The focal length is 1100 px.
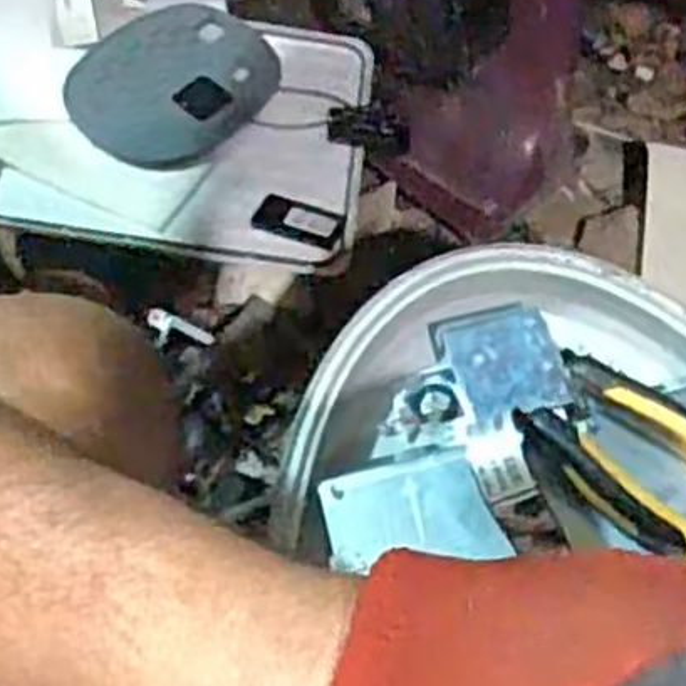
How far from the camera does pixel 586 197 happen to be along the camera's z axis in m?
1.069

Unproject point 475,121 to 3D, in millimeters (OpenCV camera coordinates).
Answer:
(120, -201, 980)

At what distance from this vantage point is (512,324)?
51.7 centimetres

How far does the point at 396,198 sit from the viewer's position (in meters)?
1.039

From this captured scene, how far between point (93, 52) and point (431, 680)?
0.847 m

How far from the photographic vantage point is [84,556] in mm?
260

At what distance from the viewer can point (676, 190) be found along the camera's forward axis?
104.2 cm

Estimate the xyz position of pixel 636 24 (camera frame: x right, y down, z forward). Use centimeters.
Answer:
(34.6, -37.6, 124.9)

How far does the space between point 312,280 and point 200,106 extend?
183 mm

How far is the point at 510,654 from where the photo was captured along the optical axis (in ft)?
0.743

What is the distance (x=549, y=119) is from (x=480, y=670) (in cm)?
80.2

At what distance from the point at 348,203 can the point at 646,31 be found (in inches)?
21.60

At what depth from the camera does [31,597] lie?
0.260 m

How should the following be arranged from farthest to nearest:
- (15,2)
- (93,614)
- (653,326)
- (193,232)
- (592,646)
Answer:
1. (15,2)
2. (193,232)
3. (653,326)
4. (93,614)
5. (592,646)

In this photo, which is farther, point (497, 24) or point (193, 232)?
point (497, 24)

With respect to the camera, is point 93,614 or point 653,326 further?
point 653,326

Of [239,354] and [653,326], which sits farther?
[239,354]

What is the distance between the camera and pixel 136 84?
97.0 cm

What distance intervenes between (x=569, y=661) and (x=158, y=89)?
2.704 ft

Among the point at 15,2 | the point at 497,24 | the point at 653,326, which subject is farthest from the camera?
the point at 497,24

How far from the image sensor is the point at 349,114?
0.996 metres

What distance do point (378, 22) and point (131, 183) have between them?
20.22 inches

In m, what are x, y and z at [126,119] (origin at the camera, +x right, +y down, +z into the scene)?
(-0.184, -0.191, 0.941)
